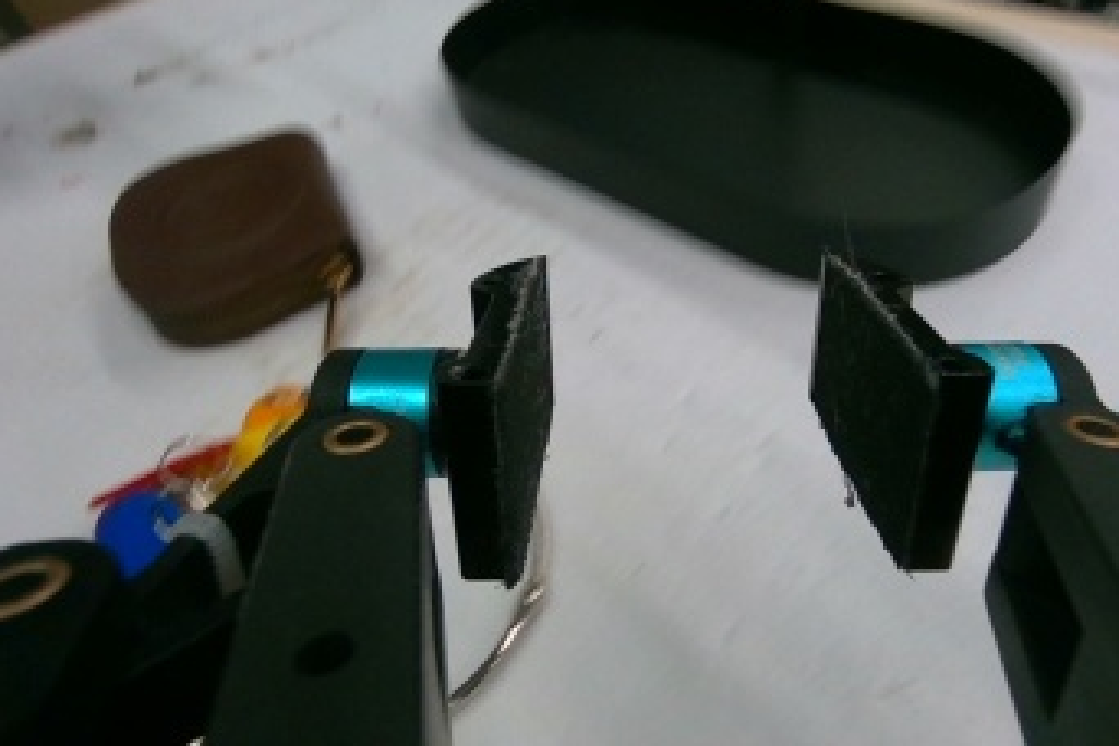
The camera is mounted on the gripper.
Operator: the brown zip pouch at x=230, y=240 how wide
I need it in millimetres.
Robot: about 81 mm
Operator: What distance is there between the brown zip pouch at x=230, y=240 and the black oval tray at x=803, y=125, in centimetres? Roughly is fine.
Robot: about 24 cm
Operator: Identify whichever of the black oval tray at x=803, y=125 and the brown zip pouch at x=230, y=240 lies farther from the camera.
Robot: the black oval tray
